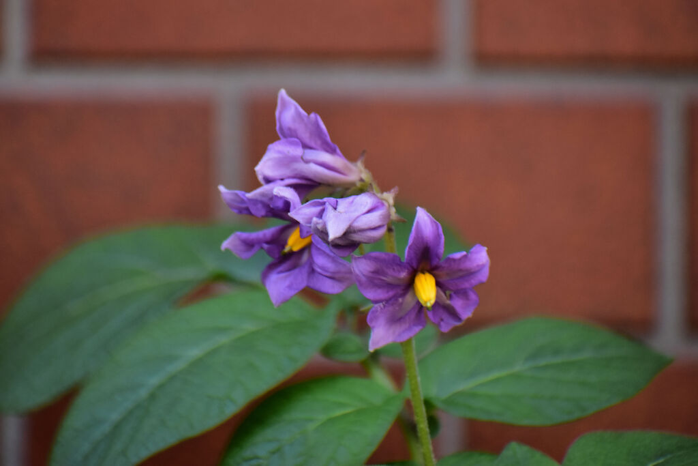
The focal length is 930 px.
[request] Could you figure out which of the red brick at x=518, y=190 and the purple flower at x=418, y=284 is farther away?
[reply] It's the red brick.
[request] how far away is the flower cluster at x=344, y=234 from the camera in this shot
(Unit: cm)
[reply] Estimated at 25.1 cm.
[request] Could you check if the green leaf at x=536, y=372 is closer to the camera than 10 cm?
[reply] no
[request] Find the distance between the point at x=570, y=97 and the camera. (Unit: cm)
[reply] 44.1 cm, roughly.
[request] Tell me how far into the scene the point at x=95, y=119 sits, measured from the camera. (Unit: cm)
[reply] Looks like 44.0 cm.
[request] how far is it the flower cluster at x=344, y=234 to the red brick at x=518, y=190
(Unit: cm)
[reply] Just about 21.1 cm.
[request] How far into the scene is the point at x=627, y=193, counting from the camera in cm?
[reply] It's roughly 44.3 cm from the lens.
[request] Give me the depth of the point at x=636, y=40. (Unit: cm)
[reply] Maybe 43.5 cm.
